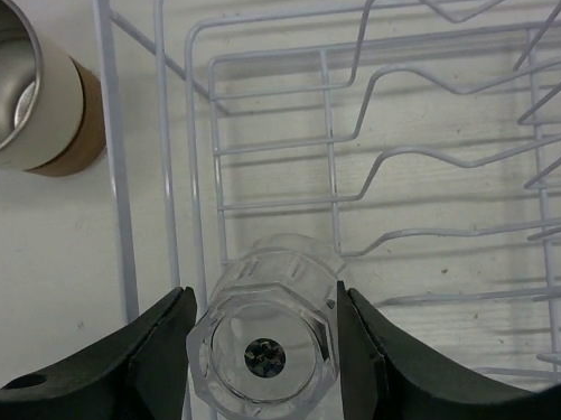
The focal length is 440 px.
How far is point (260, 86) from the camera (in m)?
0.25
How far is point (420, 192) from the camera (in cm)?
24.7
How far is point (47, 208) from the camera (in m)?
0.26
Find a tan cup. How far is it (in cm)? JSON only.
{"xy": [9, 103], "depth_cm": 25.5}
